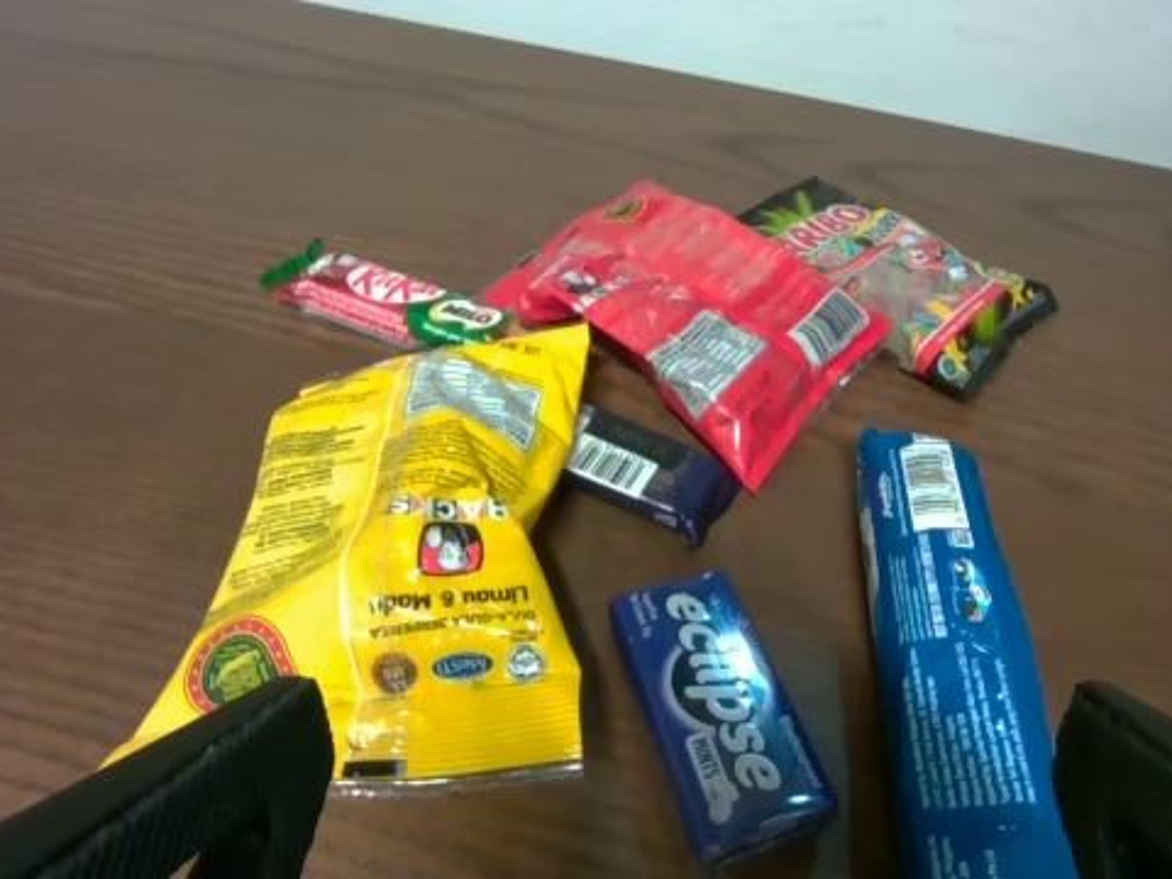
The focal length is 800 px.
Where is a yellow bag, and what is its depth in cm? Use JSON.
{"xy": [418, 550], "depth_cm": 21.1}
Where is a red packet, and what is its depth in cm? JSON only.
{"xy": [694, 323], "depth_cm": 31.3}
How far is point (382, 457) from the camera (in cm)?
23.1
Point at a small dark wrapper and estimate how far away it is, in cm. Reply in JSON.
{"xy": [645, 472], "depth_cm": 27.9}
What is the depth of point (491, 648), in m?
0.20
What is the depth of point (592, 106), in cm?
51.2
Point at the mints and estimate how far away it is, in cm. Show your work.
Location: (723, 716)
Endpoints: (653, 737), (784, 689)
Span in the image = sqrt((784 - 653)^2 + (737 - 689)^2) = 140 px
True span ≈ 3.9 cm
Depth = focal length * true span / span in the image = 800 * 3.9 / 140 = 22.3 cm
